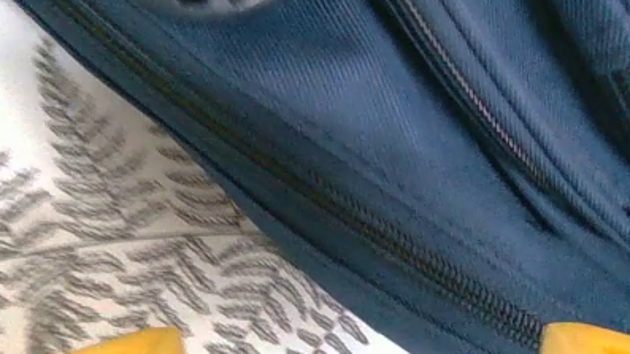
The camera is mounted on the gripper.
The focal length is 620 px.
Q: For the navy bag seen at <503, 105> to come early in a sideways sweep across the picture, which side should the sweep start on, right or left?
A: right
Q: To tow the navy bag seen at <503, 105> closer to the centre of the photo, which side of it should the rope be tied to, left or right?
A: left
